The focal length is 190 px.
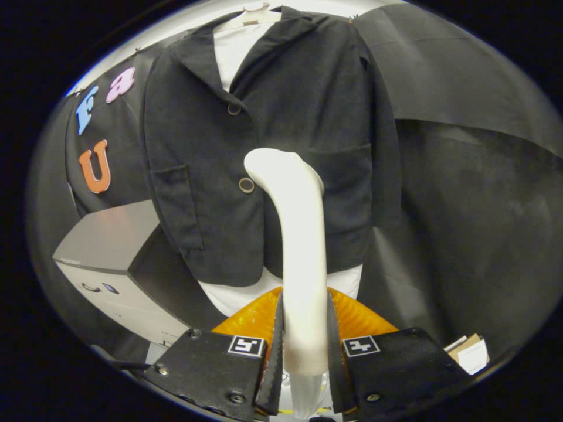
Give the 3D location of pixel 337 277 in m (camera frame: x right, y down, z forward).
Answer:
(0.099, 0.140, 0.314)

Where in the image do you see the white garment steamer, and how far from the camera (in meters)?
[294,235], 0.131 meters

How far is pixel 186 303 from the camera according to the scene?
35.0cm

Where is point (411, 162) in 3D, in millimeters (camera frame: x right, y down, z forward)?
(394, -178, 465)

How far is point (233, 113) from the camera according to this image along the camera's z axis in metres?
0.209

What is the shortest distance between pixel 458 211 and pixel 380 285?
63.3cm

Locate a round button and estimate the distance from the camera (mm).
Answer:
(246,185), 248 mm

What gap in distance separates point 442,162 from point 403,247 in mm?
439

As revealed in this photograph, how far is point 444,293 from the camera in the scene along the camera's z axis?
418 millimetres

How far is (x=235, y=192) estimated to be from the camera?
0.252 meters

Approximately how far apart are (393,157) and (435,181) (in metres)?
0.277

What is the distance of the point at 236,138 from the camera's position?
226mm

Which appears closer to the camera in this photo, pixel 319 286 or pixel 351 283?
pixel 319 286

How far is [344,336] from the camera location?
71 millimetres

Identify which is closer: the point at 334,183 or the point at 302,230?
the point at 302,230

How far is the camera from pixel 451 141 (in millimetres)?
289

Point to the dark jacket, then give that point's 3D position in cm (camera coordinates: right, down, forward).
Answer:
(263, 140), at (-2.7, -10.5, 23.2)

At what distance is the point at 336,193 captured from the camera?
0.835 ft

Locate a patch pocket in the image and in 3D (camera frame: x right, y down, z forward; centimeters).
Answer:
(177, 205), at (-16.0, -1.0, 25.8)

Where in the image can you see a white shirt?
(233,50)

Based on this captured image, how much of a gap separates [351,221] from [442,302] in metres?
0.636

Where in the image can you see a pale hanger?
(248, 17)
